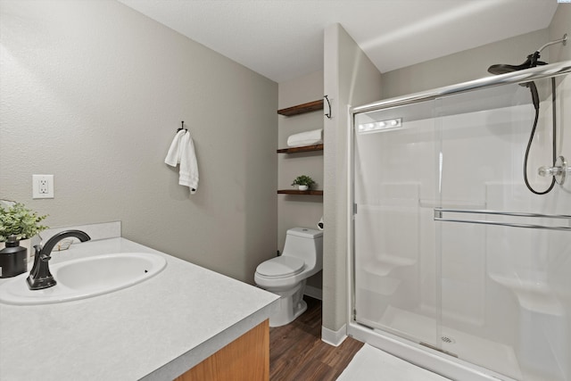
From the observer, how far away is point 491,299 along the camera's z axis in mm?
1587

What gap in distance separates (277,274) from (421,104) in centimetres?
159

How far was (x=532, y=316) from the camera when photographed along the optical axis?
142cm

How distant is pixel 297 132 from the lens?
2.69 meters

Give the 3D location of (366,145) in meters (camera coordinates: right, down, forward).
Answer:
(0.61, -0.34, 1.92)

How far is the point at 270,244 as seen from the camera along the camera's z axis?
108 inches

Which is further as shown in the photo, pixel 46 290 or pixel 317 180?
pixel 317 180

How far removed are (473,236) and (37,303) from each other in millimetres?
2119

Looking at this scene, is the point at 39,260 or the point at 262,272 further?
the point at 262,272

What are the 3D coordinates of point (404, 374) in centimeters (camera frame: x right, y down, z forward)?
(73, 113, 155)

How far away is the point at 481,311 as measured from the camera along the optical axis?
161 centimetres

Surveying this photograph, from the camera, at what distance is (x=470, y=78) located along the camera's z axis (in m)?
2.11

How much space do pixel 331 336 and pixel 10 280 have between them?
1.76 metres

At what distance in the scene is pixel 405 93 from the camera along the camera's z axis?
242 centimetres

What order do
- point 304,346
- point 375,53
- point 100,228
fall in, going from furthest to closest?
point 375,53 > point 304,346 > point 100,228

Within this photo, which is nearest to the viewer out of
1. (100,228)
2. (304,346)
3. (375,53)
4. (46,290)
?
(46,290)

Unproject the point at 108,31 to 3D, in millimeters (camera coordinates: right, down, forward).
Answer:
(-1071, -960, 1530)

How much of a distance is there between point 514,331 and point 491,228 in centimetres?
60

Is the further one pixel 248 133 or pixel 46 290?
pixel 248 133

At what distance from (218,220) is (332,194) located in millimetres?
1028

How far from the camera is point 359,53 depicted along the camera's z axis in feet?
6.89

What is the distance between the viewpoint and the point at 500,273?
1.55 meters

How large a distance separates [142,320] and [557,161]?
1.96m
